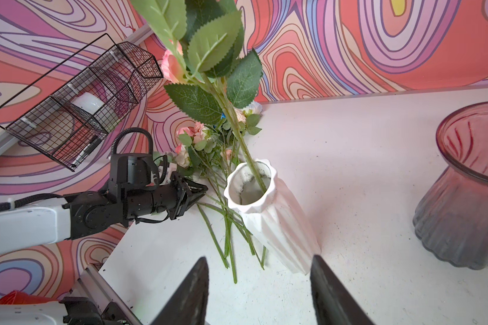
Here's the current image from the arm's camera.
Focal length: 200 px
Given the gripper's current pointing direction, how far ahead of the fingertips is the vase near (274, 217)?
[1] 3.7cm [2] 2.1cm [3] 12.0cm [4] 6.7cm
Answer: 3
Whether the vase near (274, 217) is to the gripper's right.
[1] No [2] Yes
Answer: 2
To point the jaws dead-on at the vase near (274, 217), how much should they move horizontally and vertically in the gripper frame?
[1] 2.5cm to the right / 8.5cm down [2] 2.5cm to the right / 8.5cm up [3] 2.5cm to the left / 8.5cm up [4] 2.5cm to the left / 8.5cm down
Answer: 1
